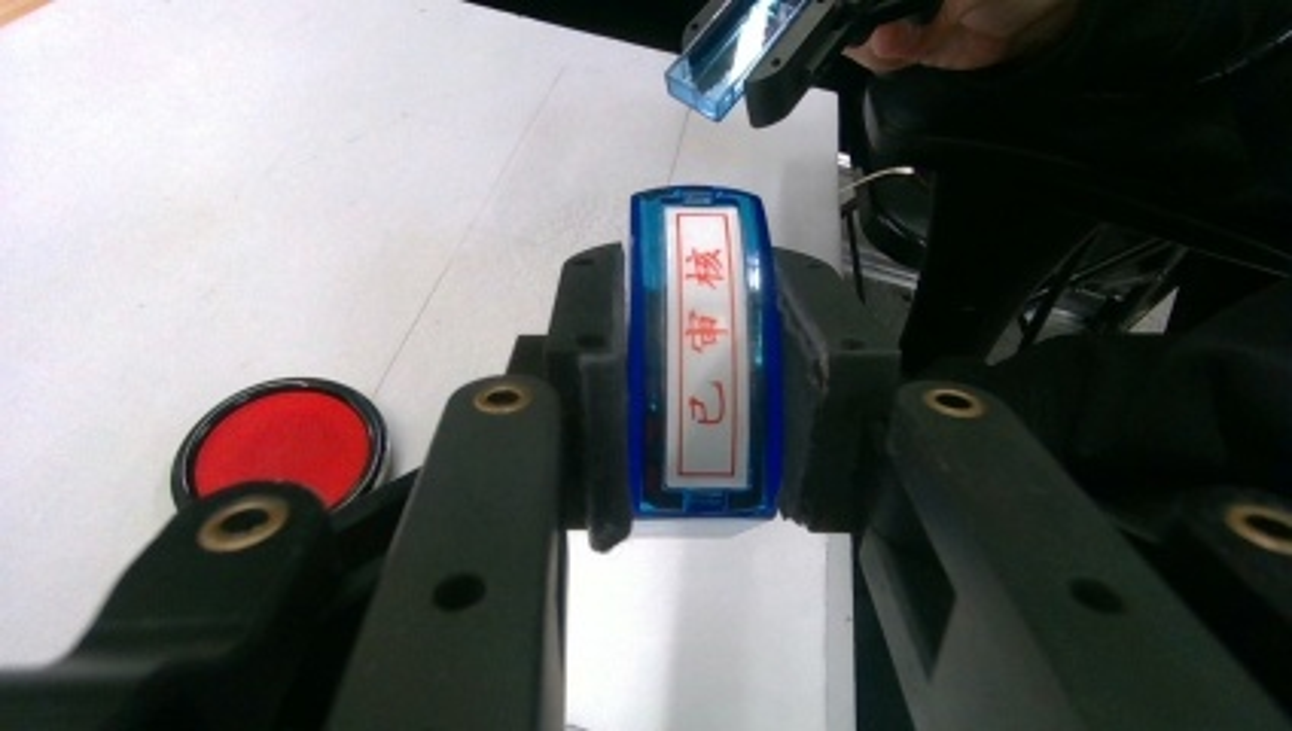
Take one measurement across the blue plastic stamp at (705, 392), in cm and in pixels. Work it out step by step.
True span ≈ 5.3 cm
Opposite edges: (705, 187), (705, 516)
Span in pixels = 516 − 187 = 329 px
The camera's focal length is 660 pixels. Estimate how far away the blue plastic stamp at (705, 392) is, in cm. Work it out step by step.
Depth = focal length × true span ÷ span in pixels = 660 × 5.3 ÷ 329 = 10.6 cm
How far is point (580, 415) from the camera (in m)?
0.088
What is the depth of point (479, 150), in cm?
38.3
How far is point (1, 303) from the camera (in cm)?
26.3
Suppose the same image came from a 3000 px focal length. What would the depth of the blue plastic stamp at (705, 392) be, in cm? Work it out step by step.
Depth = focal length × true span ÷ span in pixels = 3000 × 5.3 ÷ 329 = 48.3 cm
